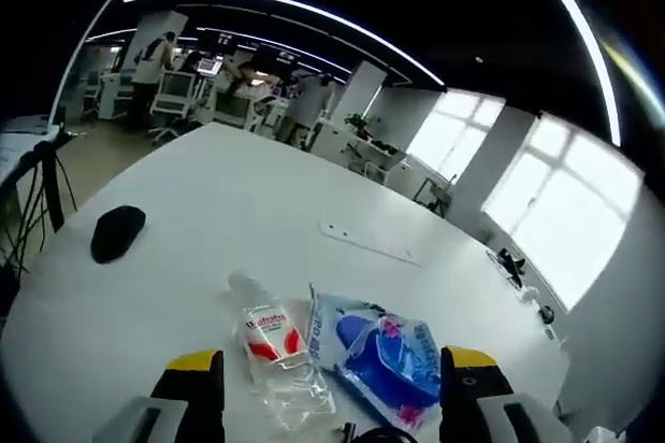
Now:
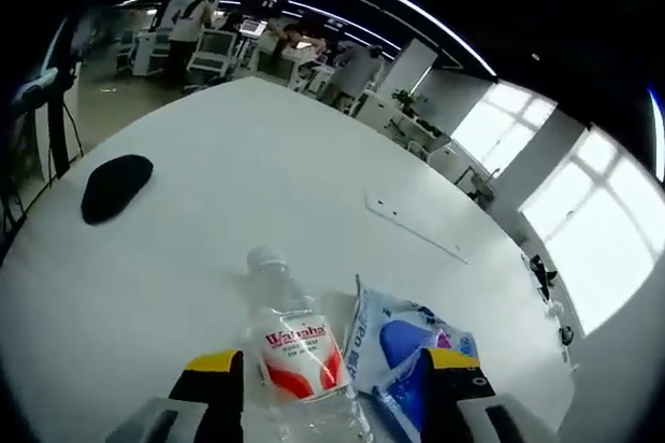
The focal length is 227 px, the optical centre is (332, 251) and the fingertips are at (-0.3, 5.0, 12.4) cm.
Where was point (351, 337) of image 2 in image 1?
[310, 328]
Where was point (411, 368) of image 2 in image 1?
[362, 347]
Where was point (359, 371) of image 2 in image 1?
[321, 354]
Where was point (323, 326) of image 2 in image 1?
[284, 315]
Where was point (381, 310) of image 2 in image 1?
[335, 309]
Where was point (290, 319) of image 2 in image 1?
[259, 311]
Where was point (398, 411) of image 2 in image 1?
[358, 382]
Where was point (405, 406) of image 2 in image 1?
[365, 379]
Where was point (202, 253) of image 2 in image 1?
[193, 279]
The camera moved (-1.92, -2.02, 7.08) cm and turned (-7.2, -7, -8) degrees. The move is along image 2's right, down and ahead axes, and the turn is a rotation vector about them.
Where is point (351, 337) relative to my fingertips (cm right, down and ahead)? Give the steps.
Match in image 1: (310, 328)
Lens distortion: small
With the camera's turn undone = (310, 328) rotated by (7.2, 7, 8) degrees = (330, 295)
Disparity in y = 295 - 337 = -42 px
Pixels from centre = 295 - 251 = 44 px
Depth = (focal length · move down - pixels from centre · move ahead) / disparity = (227 · (-2.02) - 44 · 7.08) / (-42) = (-458.54 - 311.52) / (-42) = -770.06 / (-42) = 18.3 cm
Right of the camera ≈ 1.7 cm
Down from the camera ≈ 7.3 cm
Offset = (right, down, depth) - fingertips = (1.7, 7.3, 18.3) - (-0.3, 5.0, 12.4) = (2.0, 2.3, 5.9) cm
Between the fingers? no
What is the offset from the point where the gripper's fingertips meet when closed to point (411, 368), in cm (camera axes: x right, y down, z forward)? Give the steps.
Match in image 1: (362, 347)
Lens distortion: too large to triangulate
Depth ≈ 17.2 cm
Right of the camera ≈ 7.0 cm
Down from the camera ≈ 10.3 cm
Offset = (right, down, depth) - fingertips = (7.0, 10.3, 17.2) - (-0.3, 5.0, 12.4) = (7.3, 5.3, 4.8) cm
Between the fingers? no
